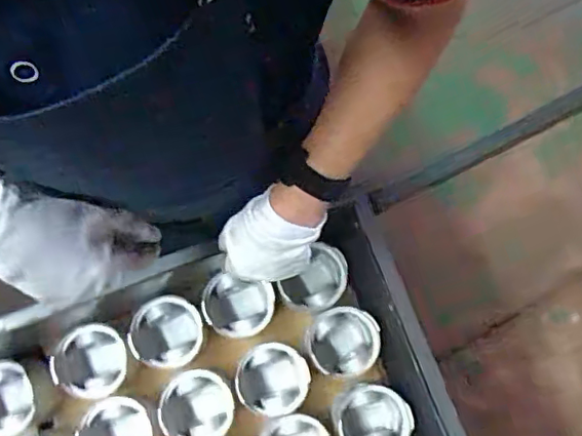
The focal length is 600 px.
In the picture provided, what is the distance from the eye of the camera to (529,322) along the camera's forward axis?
157.5cm

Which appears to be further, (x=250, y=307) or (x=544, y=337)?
(x=544, y=337)

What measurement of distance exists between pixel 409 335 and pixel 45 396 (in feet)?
1.982

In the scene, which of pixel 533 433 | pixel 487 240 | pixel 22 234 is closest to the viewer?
pixel 22 234

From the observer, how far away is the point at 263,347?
886 millimetres

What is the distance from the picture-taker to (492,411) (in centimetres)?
151.7

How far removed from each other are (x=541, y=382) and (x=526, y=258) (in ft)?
1.063

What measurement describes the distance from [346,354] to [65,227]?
23.39 inches

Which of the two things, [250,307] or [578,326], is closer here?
[250,307]

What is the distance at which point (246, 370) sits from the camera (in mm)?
895

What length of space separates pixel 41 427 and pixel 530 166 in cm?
133.8

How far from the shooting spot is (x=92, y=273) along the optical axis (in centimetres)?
45.6

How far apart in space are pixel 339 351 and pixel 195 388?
0.760ft

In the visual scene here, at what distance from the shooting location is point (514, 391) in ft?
5.007

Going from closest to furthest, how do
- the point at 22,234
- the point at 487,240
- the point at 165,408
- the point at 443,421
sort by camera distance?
the point at 22,234 → the point at 443,421 → the point at 165,408 → the point at 487,240

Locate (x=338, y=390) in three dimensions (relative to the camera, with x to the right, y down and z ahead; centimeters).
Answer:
(7.5, 27.5, 94.1)

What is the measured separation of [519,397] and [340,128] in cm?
126.2

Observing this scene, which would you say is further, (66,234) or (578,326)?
(578,326)

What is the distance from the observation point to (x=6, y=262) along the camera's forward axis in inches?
16.69

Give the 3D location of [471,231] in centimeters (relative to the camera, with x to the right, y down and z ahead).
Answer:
(49.1, 3.7, 163.9)

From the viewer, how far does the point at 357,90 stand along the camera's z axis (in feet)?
1.652

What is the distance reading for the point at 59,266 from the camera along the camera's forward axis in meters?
0.431

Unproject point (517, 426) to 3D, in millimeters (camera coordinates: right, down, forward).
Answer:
(570, 525, 1495)
